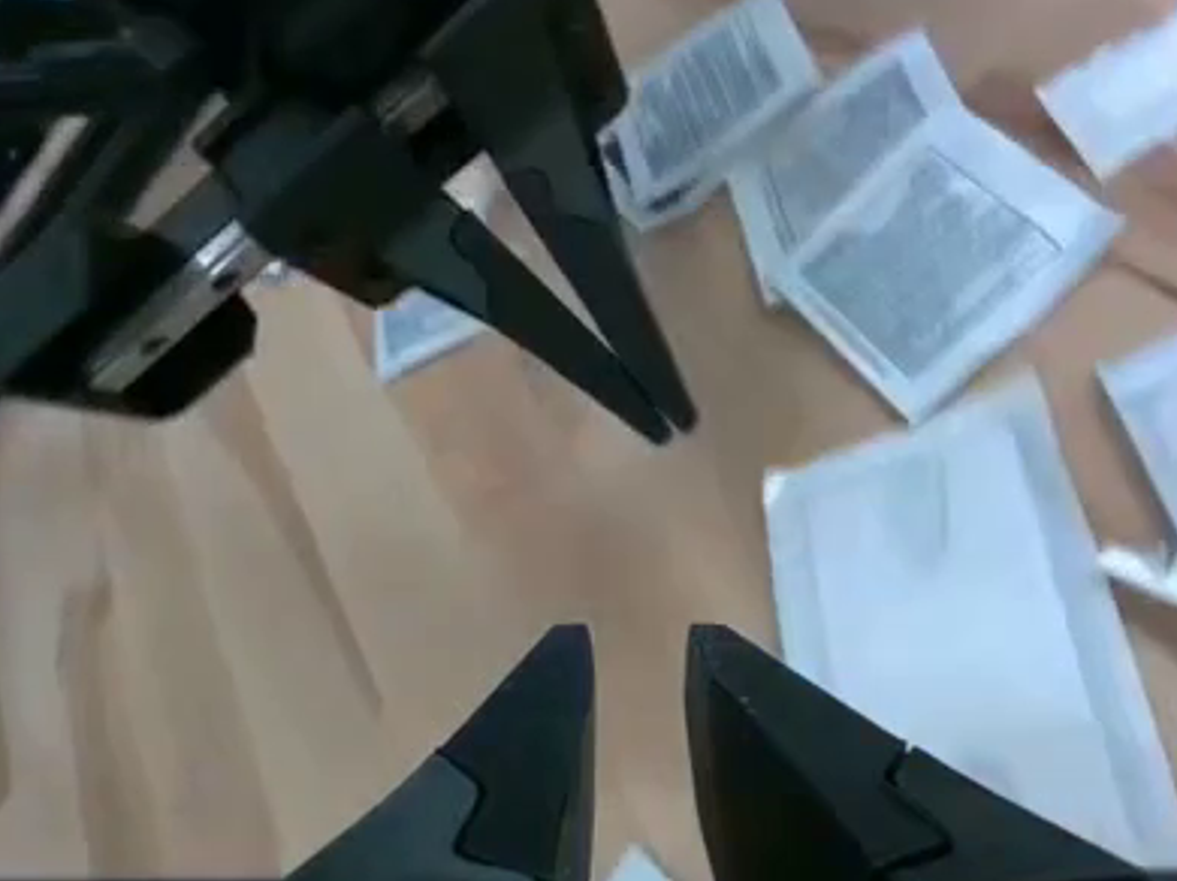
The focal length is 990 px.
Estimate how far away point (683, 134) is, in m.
0.245
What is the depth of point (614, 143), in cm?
26.2
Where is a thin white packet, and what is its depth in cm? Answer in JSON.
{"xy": [955, 245], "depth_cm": 18.6}
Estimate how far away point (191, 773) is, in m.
0.284
